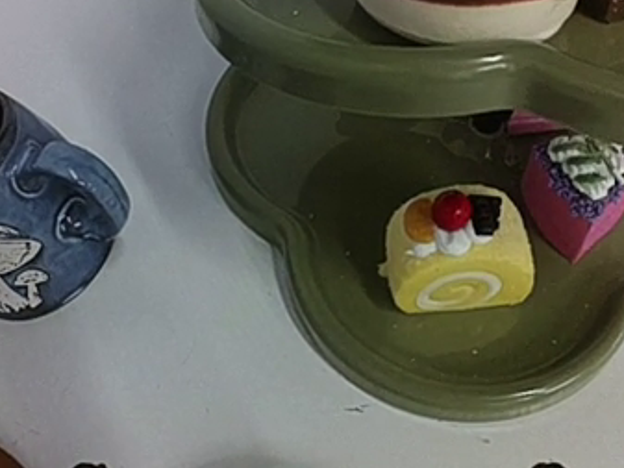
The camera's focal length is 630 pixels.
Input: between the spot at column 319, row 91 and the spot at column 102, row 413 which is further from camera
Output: spot at column 102, row 413
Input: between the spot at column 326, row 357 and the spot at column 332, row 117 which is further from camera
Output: spot at column 332, row 117
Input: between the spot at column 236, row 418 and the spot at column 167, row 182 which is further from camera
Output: spot at column 167, row 182
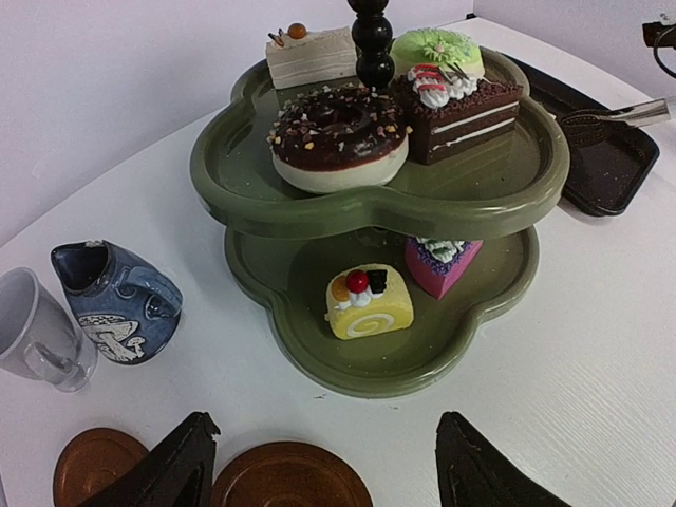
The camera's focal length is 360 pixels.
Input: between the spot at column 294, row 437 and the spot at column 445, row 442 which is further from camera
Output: spot at column 294, row 437
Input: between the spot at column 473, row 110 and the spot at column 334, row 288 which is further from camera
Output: spot at column 334, row 288
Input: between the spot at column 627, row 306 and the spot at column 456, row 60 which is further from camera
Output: spot at column 627, row 306
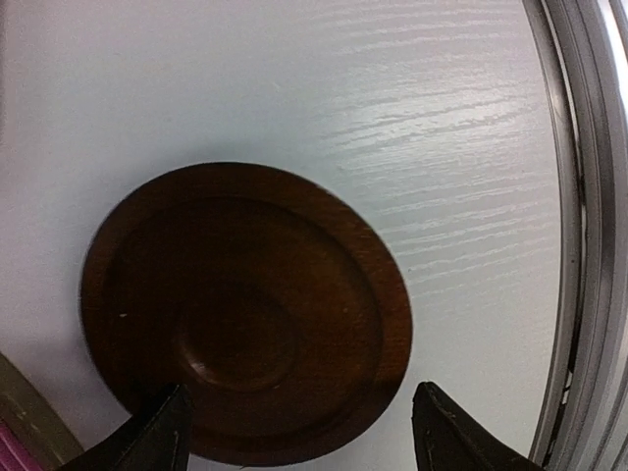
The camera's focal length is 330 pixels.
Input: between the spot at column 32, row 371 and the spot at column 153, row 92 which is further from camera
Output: spot at column 32, row 371
